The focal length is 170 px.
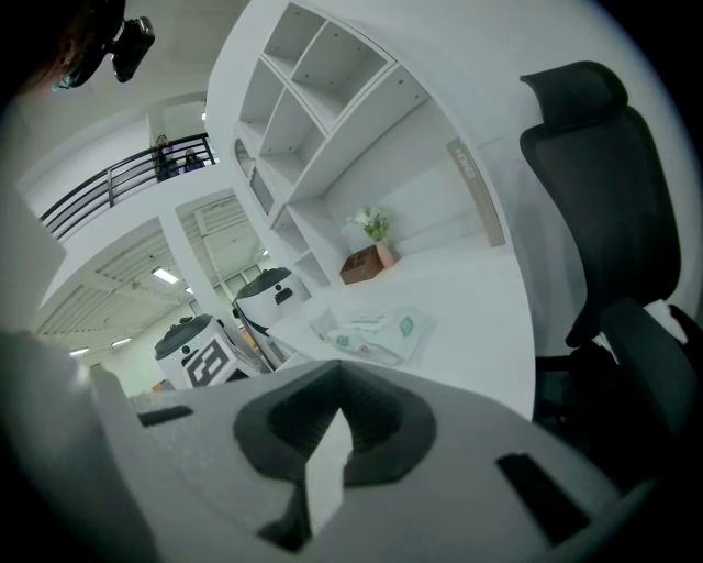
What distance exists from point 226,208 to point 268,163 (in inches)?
92.45

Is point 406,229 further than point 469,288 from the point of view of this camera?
Yes

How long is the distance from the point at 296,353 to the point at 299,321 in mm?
183

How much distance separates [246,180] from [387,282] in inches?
40.10

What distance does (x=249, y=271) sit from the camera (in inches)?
155.59

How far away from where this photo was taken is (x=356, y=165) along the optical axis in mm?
652

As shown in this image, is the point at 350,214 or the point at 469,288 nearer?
the point at 469,288

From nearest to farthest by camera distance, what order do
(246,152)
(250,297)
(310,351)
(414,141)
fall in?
(310,351) → (414,141) → (246,152) → (250,297)

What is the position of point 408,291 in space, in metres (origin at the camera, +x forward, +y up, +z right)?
(0.420, -0.030, 0.162)

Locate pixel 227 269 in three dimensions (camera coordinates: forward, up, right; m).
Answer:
(3.492, 0.259, -2.850)

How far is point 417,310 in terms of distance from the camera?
27.1cm

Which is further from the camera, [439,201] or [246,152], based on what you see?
[246,152]

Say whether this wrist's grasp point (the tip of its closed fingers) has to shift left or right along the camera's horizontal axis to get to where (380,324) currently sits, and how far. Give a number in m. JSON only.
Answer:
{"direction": "right", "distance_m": 0.062}

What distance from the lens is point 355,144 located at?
51.3 centimetres

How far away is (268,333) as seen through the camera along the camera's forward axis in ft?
2.599

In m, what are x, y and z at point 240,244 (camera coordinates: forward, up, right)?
(3.538, 0.865, -2.554)

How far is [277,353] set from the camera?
899 millimetres

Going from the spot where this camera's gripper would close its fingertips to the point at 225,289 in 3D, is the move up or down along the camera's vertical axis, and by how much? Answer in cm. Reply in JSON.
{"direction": "down", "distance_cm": 17.1}

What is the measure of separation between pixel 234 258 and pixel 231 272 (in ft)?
1.299

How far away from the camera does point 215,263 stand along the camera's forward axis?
10.176ft

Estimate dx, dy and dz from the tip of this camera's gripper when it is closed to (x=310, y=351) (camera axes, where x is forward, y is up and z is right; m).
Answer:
(0.292, -0.127, -0.085)

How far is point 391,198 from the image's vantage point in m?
0.639

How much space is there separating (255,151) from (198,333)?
1129 millimetres

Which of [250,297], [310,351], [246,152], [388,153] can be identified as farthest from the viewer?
[250,297]

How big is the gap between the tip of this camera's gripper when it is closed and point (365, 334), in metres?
0.148

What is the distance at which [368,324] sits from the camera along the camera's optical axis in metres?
0.273

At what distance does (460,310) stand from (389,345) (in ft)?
0.474
